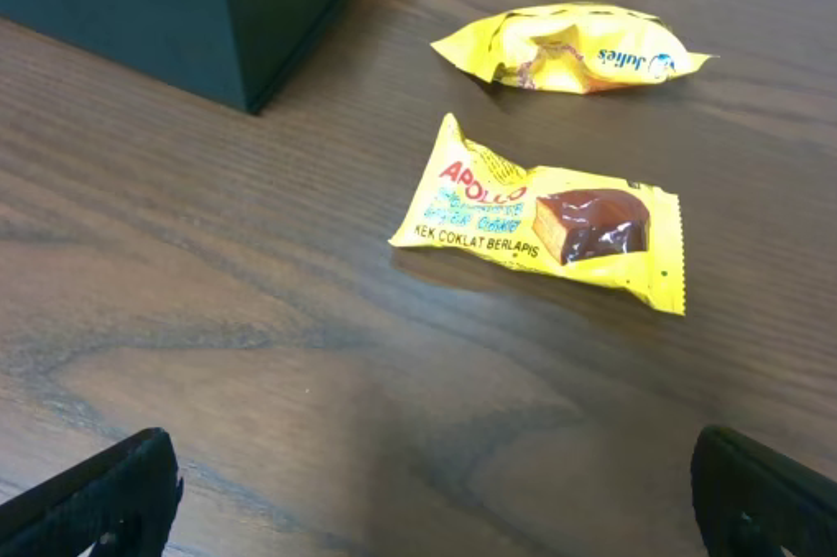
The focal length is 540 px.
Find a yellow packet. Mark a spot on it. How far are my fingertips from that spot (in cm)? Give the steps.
Where the fingertips would meet: pixel (424, 469), depth ≈ 9.5 cm
Yellow packet: pixel (586, 227), depth ≈ 19.5 cm
Forward = object depth − fingertip depth = 19.5 − 9.5 = 10.0 cm
Right of the fingertips ≈ 5.9 cm
Down from the fingertips ≈ -5.2 cm
Total distance = √(forward² + right² + down²) = √(10.0² + 5.9² + (-5.2)²) = 12.7 cm
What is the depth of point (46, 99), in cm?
21.8
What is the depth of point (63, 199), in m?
0.20
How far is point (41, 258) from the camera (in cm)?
18.6
